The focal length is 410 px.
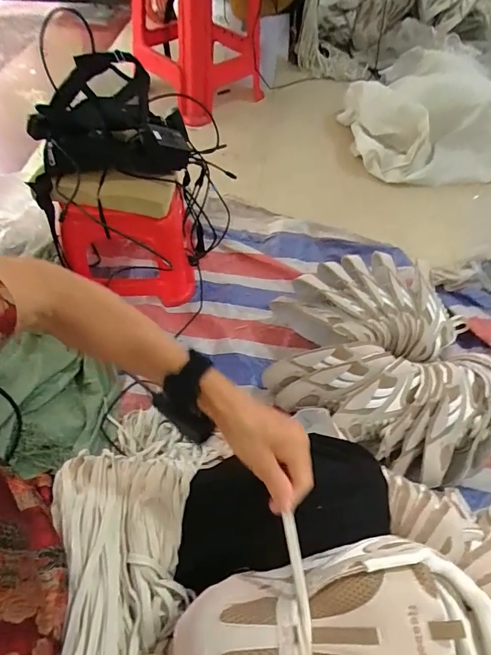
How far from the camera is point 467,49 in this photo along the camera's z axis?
1.533 metres

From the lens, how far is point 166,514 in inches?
15.90

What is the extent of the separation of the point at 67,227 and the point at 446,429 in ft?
2.756

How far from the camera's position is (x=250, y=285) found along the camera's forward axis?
42.16 inches

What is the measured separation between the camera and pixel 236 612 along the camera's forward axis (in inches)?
13.04

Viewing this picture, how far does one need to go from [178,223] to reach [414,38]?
1378mm

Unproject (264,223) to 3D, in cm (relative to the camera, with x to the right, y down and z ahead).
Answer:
(5.4, -29.9, 118.7)

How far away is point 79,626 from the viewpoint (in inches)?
13.40

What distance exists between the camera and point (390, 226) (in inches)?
55.91

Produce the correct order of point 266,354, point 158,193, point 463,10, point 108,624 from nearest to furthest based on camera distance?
1. point 108,624
2. point 158,193
3. point 266,354
4. point 463,10

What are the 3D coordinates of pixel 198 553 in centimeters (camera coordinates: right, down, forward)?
(-6.8, 32.8, 60.1)

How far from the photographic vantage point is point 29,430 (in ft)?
2.367

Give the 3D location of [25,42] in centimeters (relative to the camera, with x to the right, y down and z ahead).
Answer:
(-97.2, -125.6, 182.1)

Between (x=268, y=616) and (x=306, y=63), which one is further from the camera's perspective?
(x=306, y=63)

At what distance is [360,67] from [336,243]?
116.8cm

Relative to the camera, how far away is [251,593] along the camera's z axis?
0.353 metres

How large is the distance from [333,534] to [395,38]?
2.046m

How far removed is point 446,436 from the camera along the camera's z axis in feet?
2.391

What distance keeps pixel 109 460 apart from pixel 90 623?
15.6 centimetres

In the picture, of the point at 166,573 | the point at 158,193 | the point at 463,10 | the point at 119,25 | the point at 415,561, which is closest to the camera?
the point at 415,561

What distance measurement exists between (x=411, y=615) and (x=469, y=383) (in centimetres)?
55.4

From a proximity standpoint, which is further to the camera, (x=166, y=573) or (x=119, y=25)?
(x=119, y=25)

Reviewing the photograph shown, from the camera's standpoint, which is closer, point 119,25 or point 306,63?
point 306,63
